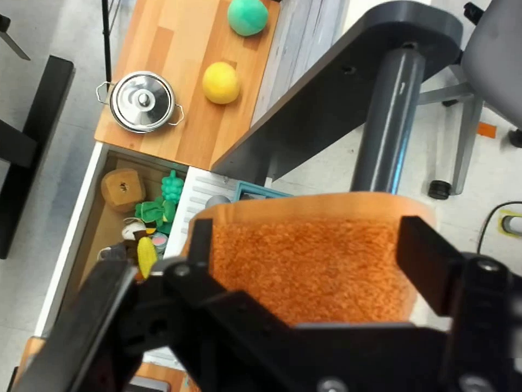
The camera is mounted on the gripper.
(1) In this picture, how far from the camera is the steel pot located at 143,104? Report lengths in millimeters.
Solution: 625 mm.
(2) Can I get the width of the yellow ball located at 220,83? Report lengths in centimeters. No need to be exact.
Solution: 6 cm.
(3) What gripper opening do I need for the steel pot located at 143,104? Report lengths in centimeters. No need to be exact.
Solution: 10 cm.
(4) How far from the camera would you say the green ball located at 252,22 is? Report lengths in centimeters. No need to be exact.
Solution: 66 cm.
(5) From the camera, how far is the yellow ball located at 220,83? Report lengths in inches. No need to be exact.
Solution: 25 in.
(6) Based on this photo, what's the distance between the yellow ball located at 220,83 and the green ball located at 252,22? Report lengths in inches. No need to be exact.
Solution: 5 in.
